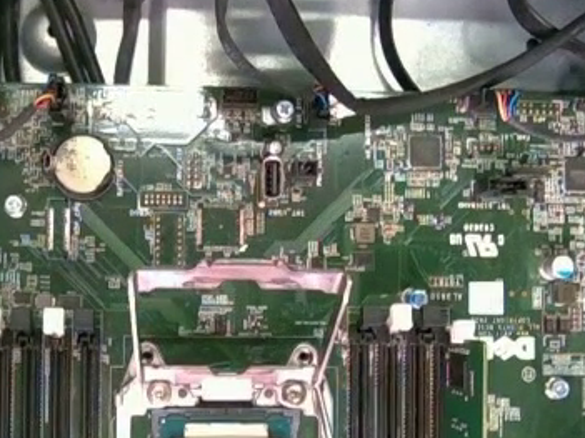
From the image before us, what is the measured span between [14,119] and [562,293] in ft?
0.66

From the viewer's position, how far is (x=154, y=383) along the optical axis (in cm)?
21.7

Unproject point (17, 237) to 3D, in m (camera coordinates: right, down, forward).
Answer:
(-0.096, 0.006, 0.223)

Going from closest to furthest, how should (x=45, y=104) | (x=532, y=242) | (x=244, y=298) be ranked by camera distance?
(x=45, y=104) < (x=244, y=298) < (x=532, y=242)

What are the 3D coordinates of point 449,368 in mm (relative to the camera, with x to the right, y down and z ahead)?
(54, 52, 233)

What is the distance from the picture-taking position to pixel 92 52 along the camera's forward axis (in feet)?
0.81

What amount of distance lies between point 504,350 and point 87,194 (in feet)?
0.53

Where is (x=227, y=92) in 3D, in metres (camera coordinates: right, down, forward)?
(-0.024, -0.045, 0.241)

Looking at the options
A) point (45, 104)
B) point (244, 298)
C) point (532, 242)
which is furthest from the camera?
point (532, 242)

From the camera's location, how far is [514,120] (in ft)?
0.79

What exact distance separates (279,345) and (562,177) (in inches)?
4.81

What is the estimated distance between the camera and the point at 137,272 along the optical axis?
0.723ft

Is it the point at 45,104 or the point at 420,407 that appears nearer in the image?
the point at 45,104

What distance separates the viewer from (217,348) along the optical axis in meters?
0.23

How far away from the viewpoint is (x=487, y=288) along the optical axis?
0.25m

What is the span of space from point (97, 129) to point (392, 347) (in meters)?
0.13

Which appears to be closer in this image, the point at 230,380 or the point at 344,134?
the point at 230,380

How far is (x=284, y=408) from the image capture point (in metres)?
0.23

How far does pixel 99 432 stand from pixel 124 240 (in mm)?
68

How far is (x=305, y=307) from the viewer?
23.7 centimetres

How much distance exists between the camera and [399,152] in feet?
0.82

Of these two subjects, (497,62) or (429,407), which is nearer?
(429,407)

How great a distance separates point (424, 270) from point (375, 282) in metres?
0.02
